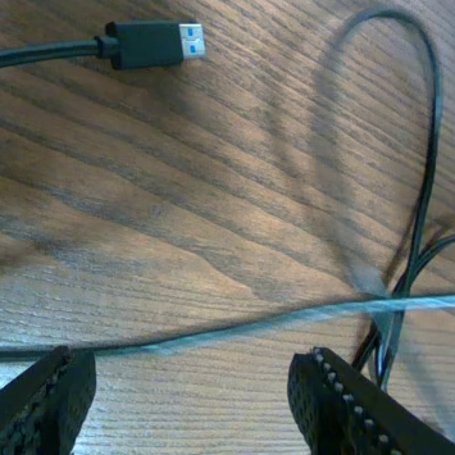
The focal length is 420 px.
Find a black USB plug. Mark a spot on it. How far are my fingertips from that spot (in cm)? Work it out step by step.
Where the fingertips would meet: at (188, 371), depth: about 9.5 cm
Black USB plug: at (142, 44), depth: about 14.5 cm
Forward = object depth - fingertip depth = 14.5 - 9.5 = 5.0 cm
Right of the fingertips: about -1.7 cm
Down from the fingertips: about -9.7 cm
Straight-line distance = sqrt(forward^2 + right^2 + down^2) = sqrt(5.0^2 + (-1.7)^2 + (-9.7)^2) = 11.0 cm
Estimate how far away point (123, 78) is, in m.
0.150
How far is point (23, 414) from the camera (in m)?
0.067
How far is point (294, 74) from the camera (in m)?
0.185
